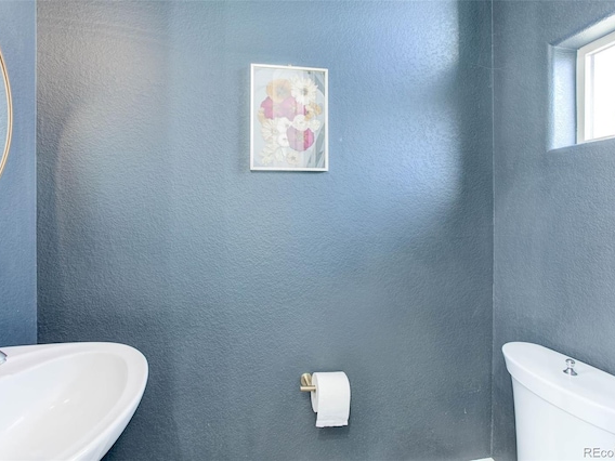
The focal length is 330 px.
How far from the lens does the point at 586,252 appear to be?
1084 millimetres

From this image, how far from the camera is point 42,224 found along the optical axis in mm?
1167

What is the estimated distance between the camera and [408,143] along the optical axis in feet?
4.57

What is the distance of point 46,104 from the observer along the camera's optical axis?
1.16 m

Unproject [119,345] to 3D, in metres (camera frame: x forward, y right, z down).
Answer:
(0.99, -0.56, 0.34)

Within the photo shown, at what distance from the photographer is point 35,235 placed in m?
1.16

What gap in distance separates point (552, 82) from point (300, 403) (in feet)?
5.00

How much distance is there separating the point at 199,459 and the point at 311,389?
0.49 meters

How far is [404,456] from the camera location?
4.55 feet

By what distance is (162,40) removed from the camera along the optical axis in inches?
48.1

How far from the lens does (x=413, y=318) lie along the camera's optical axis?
140cm

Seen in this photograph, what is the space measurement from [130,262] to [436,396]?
1.34 meters

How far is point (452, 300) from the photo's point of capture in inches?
56.2

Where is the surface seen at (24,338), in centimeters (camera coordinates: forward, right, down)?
(110, -94, 36)

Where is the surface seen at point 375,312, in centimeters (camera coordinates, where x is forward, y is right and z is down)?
(137, 28, 34)

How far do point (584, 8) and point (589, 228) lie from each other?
73 centimetres

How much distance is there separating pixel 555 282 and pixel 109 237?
1605mm

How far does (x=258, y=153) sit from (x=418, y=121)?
0.68m
